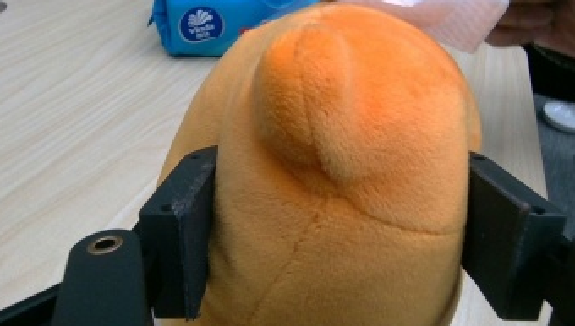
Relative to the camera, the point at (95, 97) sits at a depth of 27.2 centimeters.
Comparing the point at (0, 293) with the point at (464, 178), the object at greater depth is the point at (0, 293).
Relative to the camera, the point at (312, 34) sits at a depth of 7.1 centimeters.
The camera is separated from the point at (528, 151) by 26.5 centimeters.
